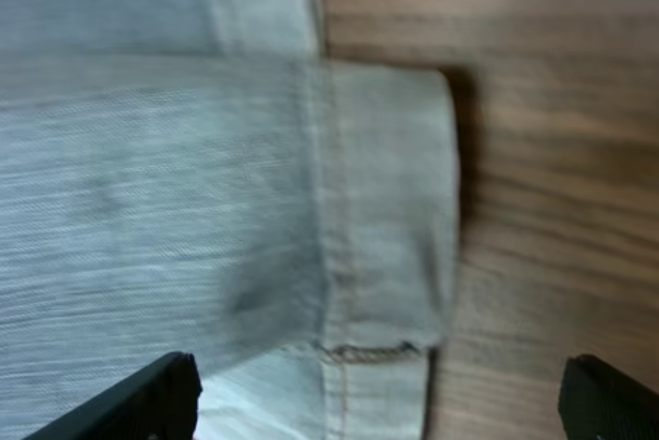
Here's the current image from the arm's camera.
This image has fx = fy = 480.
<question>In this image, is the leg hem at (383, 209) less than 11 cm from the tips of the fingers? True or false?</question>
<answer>true</answer>
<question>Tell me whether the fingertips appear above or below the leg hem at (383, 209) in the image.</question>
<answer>below</answer>
